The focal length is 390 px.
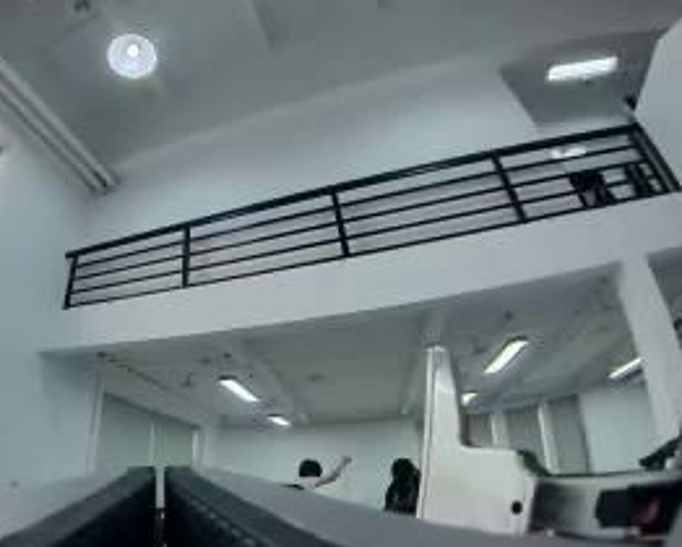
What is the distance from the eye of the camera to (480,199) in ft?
12.92

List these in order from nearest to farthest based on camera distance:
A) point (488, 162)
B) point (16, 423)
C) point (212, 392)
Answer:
point (16, 423) → point (488, 162) → point (212, 392)

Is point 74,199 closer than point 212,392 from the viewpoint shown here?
Yes

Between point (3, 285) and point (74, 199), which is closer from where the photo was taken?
point (3, 285)

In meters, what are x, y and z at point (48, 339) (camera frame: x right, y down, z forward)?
(-3.048, 0.770, 3.364)

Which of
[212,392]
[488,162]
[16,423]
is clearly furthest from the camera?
[212,392]

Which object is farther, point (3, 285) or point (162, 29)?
point (162, 29)

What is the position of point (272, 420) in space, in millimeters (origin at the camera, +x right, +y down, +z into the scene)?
(-1159, 2801, 7297)

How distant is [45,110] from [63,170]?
0.97 m

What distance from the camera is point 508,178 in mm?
3956

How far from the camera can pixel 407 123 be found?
4.40 metres

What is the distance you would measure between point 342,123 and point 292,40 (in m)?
1.64

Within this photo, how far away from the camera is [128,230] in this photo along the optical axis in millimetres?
4133

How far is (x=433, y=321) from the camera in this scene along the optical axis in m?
4.07

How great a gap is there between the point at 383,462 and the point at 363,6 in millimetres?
7389

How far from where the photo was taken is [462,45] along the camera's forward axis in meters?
4.72

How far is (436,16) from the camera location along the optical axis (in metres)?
5.00

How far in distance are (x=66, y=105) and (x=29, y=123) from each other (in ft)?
3.12

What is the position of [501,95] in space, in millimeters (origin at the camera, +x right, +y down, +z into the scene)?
(1885, -1903, 4484)

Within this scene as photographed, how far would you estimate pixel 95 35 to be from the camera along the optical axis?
12.423ft

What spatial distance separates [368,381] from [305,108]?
3.78 m

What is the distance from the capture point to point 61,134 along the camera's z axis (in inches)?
145.40

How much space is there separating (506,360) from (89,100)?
21.156ft
